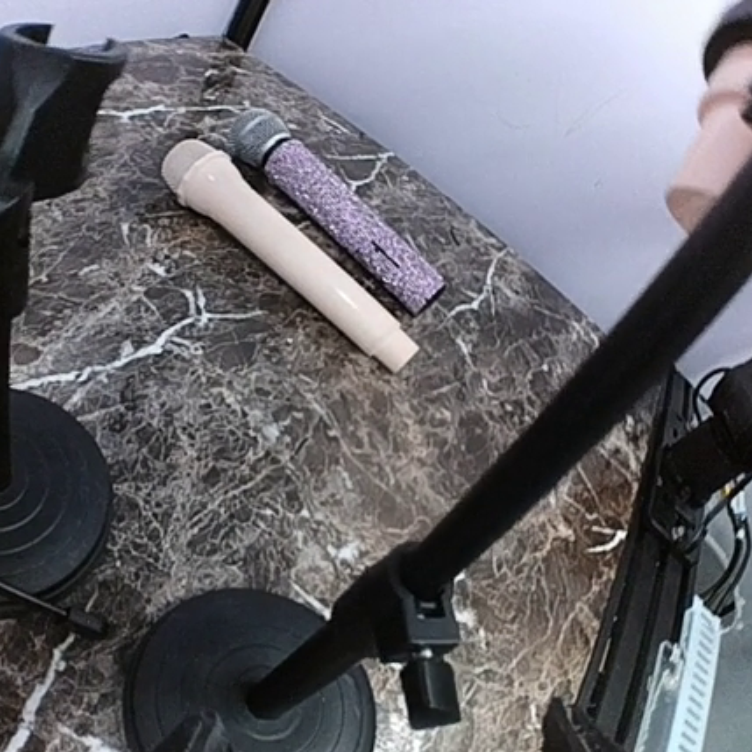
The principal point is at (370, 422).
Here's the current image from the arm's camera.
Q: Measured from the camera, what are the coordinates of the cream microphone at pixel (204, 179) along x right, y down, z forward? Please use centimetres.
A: (-11.8, -17.2, 39.0)
